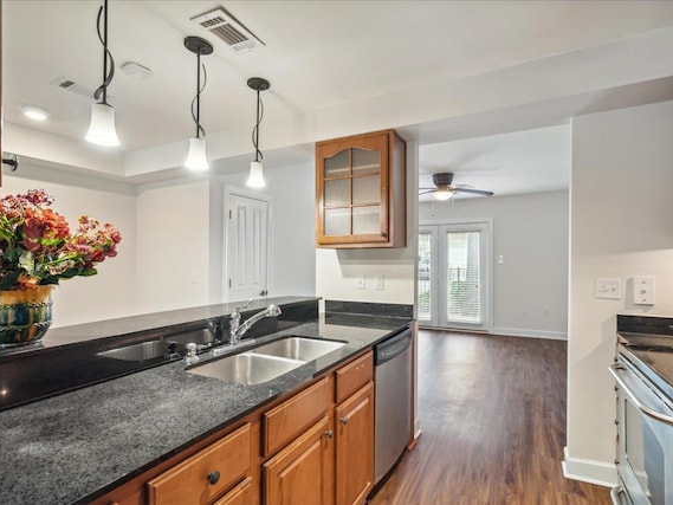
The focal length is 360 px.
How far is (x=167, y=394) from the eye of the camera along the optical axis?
1.30 m

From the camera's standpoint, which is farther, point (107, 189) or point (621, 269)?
point (107, 189)

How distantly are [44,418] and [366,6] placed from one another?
1986 mm

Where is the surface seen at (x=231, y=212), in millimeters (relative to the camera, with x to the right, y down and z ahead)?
(-1200, -462, 4220)

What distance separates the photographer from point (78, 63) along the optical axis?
2201 mm

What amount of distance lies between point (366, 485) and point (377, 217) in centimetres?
162

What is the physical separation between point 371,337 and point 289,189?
2940 mm

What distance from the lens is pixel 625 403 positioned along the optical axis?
5.94 feet

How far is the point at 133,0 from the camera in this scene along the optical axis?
1.66 meters

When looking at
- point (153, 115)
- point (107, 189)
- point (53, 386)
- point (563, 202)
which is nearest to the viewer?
point (53, 386)

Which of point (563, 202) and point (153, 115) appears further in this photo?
point (563, 202)

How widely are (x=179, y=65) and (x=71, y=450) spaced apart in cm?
206

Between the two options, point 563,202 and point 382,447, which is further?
point 563,202

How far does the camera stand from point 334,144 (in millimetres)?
2687

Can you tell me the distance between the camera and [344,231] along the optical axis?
2656mm

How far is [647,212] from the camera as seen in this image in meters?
2.01

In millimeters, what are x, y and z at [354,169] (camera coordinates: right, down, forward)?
(133, -599, 2616)

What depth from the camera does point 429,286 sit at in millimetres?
6866

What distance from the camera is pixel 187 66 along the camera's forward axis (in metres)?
2.21

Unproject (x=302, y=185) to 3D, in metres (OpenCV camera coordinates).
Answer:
(-0.42, -0.83, 4.50)

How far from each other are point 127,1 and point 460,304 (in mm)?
6300

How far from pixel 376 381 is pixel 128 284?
135 inches

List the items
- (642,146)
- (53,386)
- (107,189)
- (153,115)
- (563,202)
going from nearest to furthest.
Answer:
(53,386) < (642,146) < (153,115) < (107,189) < (563,202)
